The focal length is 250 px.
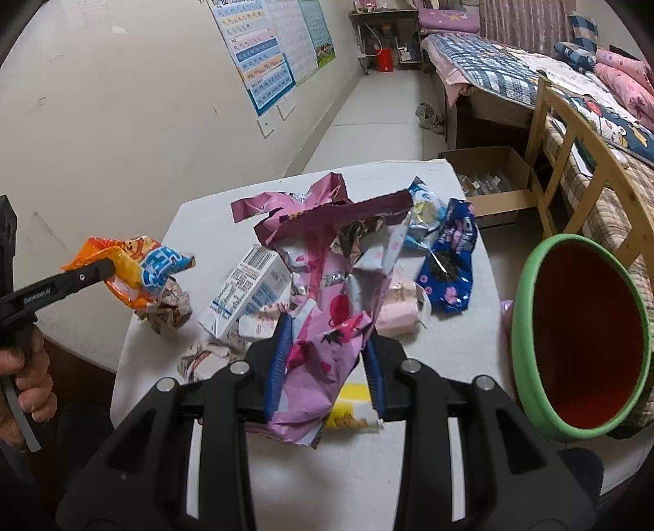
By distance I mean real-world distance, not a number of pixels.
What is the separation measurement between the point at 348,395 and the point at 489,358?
14.2 centimetres

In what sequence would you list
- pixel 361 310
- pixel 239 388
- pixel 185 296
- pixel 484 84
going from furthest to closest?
1. pixel 484 84
2. pixel 185 296
3. pixel 361 310
4. pixel 239 388

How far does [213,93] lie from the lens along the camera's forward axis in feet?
2.075

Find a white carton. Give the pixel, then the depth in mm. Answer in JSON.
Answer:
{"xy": [245, 290], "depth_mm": 246}

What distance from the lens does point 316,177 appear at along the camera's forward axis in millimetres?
410

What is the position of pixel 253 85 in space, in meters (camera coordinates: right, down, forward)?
(-0.282, -0.675, 0.794)

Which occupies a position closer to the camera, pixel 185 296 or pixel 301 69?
pixel 185 296

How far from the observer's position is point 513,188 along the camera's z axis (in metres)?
0.648

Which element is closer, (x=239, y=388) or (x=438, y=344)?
(x=239, y=388)

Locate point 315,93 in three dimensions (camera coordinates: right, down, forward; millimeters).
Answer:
(-57, -968, 1265)

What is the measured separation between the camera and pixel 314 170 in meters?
1.216

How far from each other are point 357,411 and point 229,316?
0.150 meters

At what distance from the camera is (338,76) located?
154.4 cm

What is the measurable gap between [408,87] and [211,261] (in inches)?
83.79

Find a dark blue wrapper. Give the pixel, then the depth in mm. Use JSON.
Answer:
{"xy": [450, 262], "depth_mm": 234}

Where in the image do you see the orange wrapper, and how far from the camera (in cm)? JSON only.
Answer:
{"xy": [135, 278], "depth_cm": 17.4}

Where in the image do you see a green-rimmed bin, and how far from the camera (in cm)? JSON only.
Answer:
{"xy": [519, 327], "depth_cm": 17.1}

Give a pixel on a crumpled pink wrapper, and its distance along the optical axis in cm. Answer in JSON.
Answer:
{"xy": [327, 286], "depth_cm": 11.9}

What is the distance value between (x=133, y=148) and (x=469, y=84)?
94.0 centimetres

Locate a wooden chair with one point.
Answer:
(572,135)

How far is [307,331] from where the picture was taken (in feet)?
0.361

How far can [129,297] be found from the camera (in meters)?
0.176

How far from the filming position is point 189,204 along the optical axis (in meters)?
0.477
